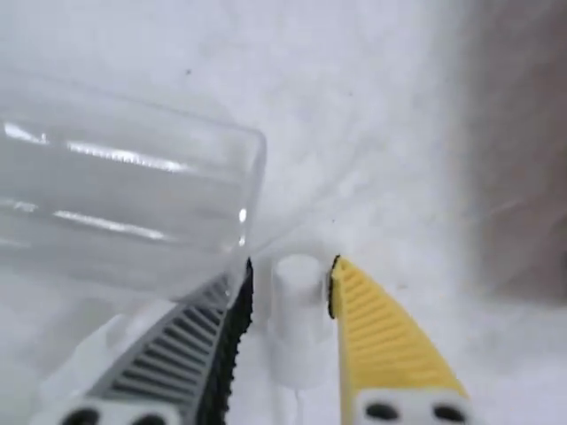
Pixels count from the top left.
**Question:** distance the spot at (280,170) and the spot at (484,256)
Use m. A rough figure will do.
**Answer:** 0.07 meters.

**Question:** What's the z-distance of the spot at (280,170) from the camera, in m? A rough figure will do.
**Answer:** 0.12 meters.

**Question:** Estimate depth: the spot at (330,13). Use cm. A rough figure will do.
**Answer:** 10 centimeters.

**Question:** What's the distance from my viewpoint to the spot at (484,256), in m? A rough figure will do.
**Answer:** 0.13 meters.

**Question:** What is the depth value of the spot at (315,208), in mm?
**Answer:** 122 millimeters.

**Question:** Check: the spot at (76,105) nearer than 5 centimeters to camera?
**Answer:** Nope.

